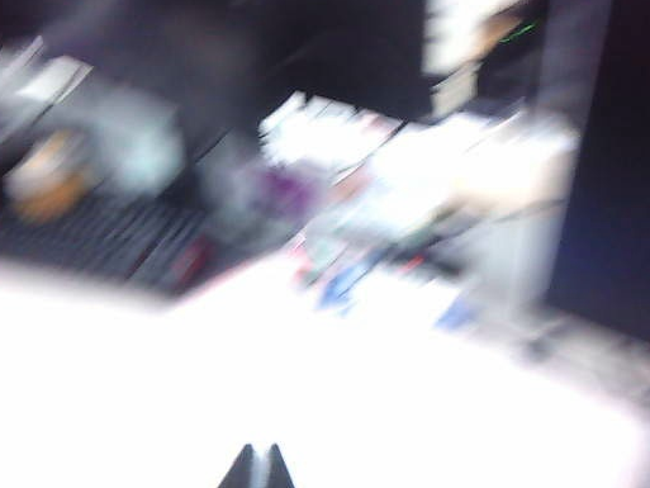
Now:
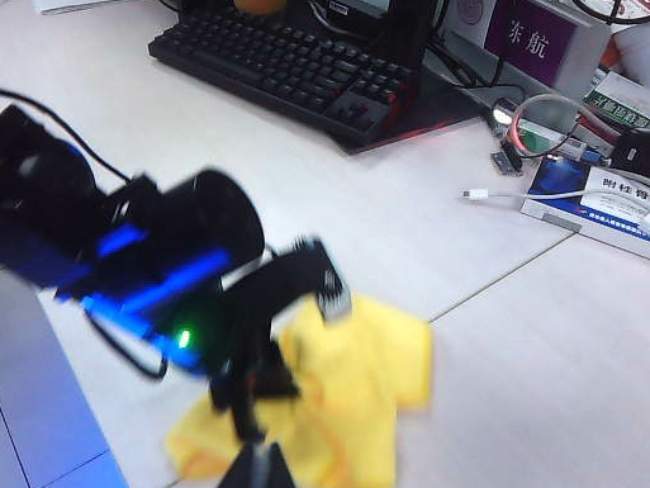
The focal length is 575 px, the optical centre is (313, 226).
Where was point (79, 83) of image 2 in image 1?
out of view
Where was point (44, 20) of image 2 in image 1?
out of view
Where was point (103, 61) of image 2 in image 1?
out of view
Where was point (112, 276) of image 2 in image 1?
moved
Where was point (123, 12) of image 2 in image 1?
out of view
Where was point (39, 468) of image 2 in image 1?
out of view
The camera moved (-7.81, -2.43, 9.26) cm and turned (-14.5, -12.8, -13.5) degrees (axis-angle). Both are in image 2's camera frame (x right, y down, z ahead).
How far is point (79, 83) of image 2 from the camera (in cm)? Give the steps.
Match in image 1: out of view, so can't triangulate
Estimated depth ≈ 77.9 cm
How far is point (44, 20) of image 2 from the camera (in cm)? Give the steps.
Match in image 1: out of view, so can't triangulate
Estimated depth ≈ 89.5 cm
